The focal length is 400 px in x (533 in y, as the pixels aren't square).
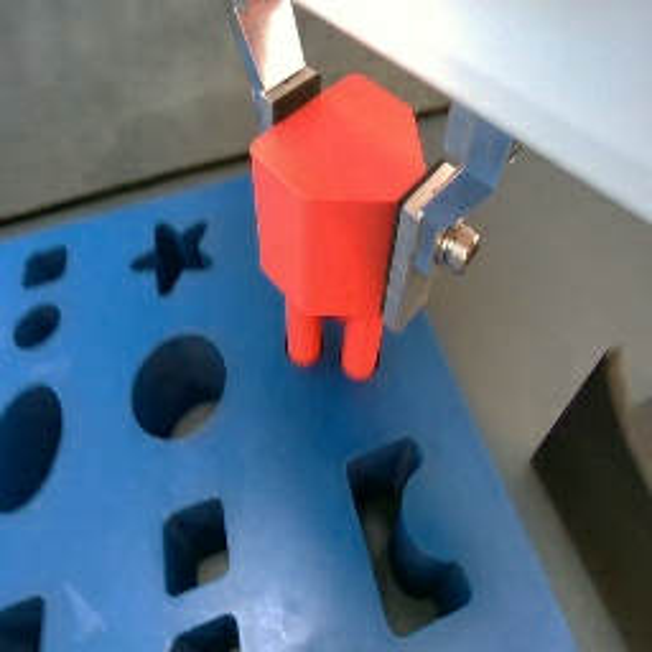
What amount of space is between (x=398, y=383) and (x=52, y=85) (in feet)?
1.02

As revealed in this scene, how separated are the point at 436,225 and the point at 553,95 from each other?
0.156ft

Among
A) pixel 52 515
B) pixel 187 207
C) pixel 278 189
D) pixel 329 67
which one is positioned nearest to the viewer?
pixel 278 189

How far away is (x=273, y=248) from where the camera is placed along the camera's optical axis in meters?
0.14

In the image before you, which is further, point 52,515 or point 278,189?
point 52,515

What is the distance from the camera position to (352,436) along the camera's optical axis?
166mm

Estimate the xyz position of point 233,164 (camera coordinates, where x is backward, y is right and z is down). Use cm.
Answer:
(-34.1, -7.3, -10.6)

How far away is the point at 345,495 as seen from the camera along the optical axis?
154 millimetres

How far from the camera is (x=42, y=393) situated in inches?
7.23

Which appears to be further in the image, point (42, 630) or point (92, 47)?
point (92, 47)

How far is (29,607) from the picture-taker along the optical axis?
142 millimetres

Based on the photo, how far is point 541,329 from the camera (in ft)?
0.83

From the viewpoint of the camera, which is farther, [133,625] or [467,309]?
[467,309]

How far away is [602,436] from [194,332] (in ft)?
0.59

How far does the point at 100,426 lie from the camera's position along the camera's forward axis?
0.557 ft

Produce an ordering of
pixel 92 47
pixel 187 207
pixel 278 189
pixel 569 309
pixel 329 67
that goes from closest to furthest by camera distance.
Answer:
1. pixel 278 189
2. pixel 187 207
3. pixel 569 309
4. pixel 92 47
5. pixel 329 67

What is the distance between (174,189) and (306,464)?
0.24 m

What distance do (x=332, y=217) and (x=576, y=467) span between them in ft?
0.47

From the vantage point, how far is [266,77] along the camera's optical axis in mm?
134

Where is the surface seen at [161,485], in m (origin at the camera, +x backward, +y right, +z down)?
(-0.157, -0.062, 0.046)

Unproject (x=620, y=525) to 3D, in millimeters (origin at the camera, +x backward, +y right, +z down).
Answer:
(-160, 122, 60)

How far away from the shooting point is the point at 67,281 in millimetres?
211
